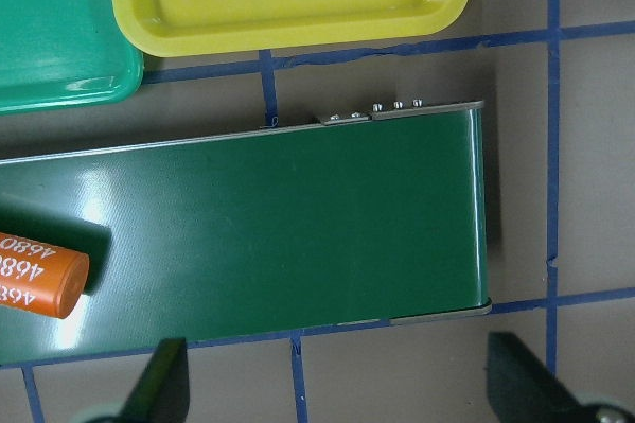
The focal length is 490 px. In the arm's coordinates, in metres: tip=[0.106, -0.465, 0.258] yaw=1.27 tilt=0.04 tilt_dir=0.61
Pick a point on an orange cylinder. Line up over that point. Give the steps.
Orange cylinder: at (6, 269)
Spot straight below the gripper: (306, 212)
Error right in the image ≈ -0.207 m
Error up in the image ≈ -0.031 m
Image right, in the arm's axes = (cos(yaw), sin(yaw)) = (cos(1.27), sin(1.27)) = (0.296, 0.955)
Image up, in the arm's axes = (-sin(yaw), cos(yaw)) = (-0.955, 0.296)
Move = error right × image right + error up × image up = -0.207 × (0.296, 0.955) + (-0.031) × (-0.955, 0.296) = (-0.032, -0.207) m
Target = tip + move = (0.106, -0.465) + (-0.032, -0.207) = (0.074, -0.672) m
Distance to move = √((-0.032)² + (-0.207)²) = 0.209 m
Lined up before moving (within 0.02 m)? 0.209 ≥ 0.02, so no
